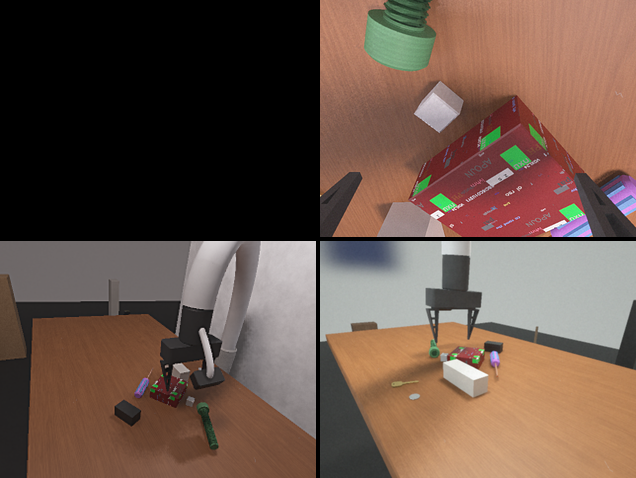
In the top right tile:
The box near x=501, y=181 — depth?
Estimated at 13.7 cm.
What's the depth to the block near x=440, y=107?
Somewhere near 13.4 cm.
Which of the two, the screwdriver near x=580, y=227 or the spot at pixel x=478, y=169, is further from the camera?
The screwdriver near x=580, y=227 lies farther out.
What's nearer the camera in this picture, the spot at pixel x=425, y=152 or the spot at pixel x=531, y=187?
the spot at pixel x=531, y=187
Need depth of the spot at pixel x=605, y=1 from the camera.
The camera is 11.6 cm from the spot at pixel x=605, y=1.
